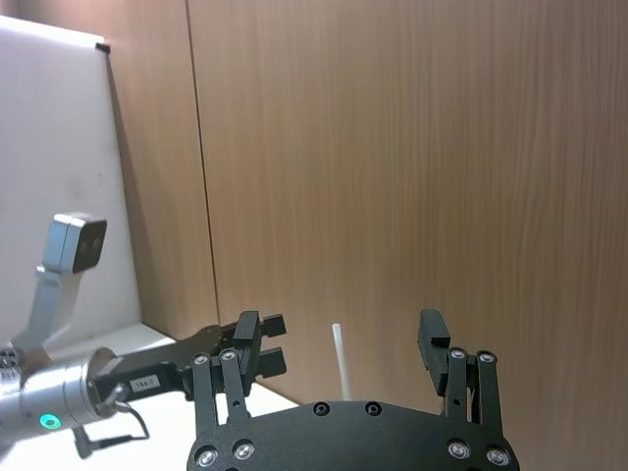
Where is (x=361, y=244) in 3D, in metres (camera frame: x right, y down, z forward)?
(0.057, 0.011, 0.485)

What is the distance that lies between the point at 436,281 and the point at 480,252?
6.0 centimetres

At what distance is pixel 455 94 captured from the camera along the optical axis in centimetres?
37.6

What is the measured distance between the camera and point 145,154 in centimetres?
82.3

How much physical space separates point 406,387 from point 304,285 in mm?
196

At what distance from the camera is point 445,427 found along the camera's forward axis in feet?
0.360

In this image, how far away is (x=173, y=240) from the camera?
2.647 ft

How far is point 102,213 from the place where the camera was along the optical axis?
2.926 ft

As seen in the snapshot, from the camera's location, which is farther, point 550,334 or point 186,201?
point 186,201

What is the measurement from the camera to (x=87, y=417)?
0.293 metres

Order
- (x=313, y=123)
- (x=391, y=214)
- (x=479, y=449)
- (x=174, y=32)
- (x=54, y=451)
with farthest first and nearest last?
(x=174, y=32)
(x=54, y=451)
(x=313, y=123)
(x=391, y=214)
(x=479, y=449)

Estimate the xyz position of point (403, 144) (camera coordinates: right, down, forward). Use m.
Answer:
(0.096, -0.100, 0.422)

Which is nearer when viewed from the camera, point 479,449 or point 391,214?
point 479,449

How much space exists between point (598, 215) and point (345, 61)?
0.306 meters

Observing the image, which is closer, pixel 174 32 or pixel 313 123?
pixel 313 123

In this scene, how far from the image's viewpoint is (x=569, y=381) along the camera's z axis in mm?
352

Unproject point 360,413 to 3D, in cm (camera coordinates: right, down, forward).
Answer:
(1.4, 5.4, 11.6)

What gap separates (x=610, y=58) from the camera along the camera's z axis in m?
0.293

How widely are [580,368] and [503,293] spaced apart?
89mm

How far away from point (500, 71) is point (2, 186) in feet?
2.927

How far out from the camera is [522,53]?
1.086 ft

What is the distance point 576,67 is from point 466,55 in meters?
0.094

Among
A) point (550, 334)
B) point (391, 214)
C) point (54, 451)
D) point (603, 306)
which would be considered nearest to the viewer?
point (603, 306)
